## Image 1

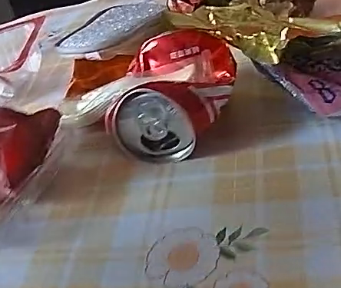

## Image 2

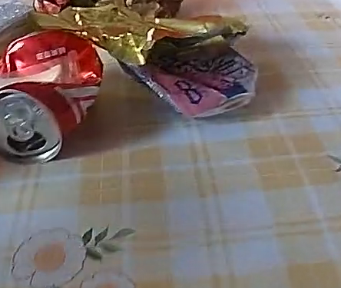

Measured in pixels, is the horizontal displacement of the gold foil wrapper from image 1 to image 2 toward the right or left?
left
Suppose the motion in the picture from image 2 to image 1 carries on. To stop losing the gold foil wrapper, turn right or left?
right
